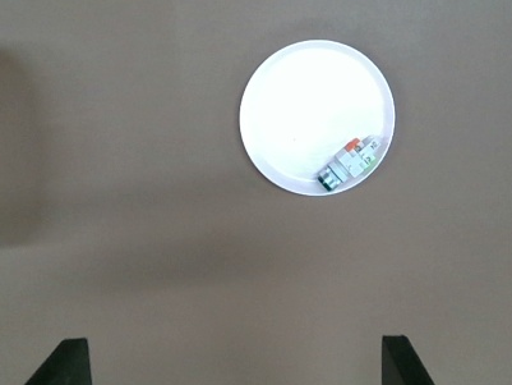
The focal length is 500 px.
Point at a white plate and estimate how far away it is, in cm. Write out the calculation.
Location: (318, 95)
Edge pixels: (317, 41), (317, 195)
Size in pixels = 195 − 41 = 154 px
Physical size ≈ 18.4 cm
Distance = focal length × physical size / size in pixels = 500 × 18.4 / 154 = 59.7 cm
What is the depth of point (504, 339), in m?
0.646
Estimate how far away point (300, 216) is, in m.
0.626
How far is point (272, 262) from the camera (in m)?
0.636
